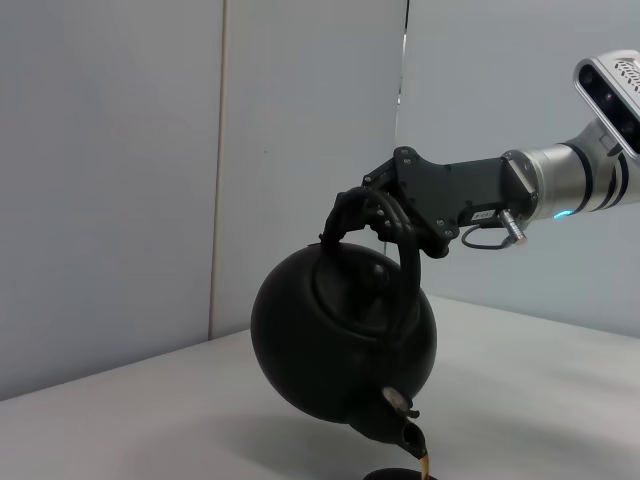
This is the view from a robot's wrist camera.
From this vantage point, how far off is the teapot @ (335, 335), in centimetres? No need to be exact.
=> 35 cm
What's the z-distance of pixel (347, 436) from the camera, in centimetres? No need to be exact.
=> 46 cm
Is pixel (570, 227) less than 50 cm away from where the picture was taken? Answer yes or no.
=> No
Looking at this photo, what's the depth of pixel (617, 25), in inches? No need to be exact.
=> 31 in
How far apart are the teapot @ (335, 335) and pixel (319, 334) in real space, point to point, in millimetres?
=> 9 mm
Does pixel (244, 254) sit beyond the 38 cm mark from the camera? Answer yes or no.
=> Yes
